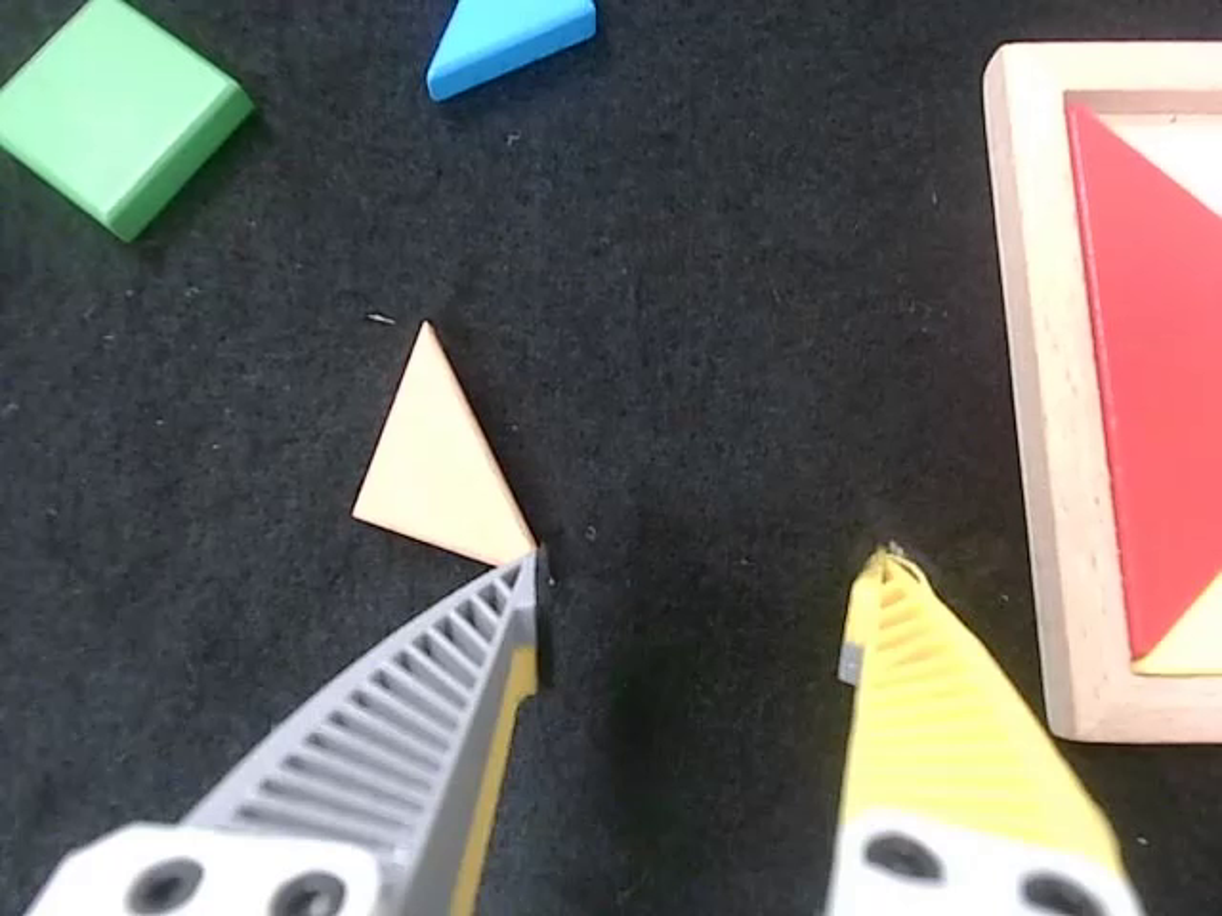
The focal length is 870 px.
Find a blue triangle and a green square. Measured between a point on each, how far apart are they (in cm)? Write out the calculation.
Blue triangle: at (510, 39), depth ≈ 16.0 cm
Green square: at (119, 111), depth ≈ 15.5 cm
Offset in the image plane ≈ 7.1 cm
Depth offset = 16.0 − 15.5 = 0.5 cm
Total distance = √(offset in the image plane² + depth offset²) = √(7.1² + 0.5²) = 7.1 cm
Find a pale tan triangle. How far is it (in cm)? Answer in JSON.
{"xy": [440, 468], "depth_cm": 14.1}
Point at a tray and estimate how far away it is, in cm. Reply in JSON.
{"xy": [1041, 382], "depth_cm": 14.4}
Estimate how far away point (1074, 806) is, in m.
0.078
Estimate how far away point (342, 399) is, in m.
0.152
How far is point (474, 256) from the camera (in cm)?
15.7
